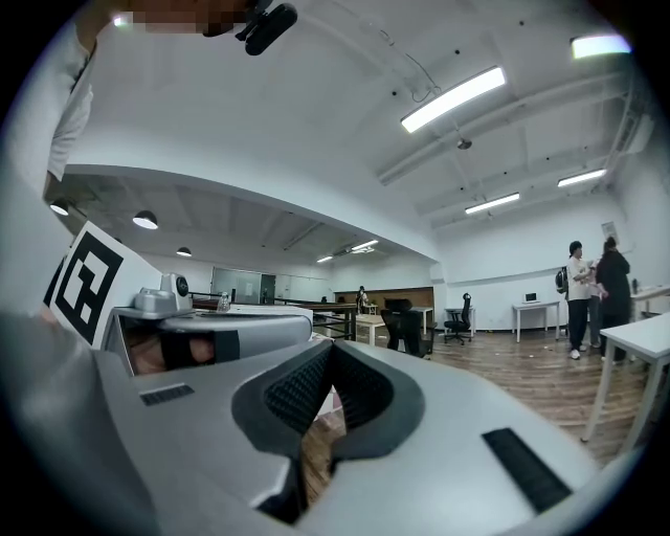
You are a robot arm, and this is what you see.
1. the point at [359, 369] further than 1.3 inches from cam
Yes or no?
yes
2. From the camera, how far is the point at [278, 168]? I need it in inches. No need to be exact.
67
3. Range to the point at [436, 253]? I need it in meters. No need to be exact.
4.01
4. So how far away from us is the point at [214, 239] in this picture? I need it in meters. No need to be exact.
4.52
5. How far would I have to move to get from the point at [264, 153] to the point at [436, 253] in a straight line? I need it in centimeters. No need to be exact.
451
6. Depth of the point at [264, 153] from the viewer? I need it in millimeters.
1596
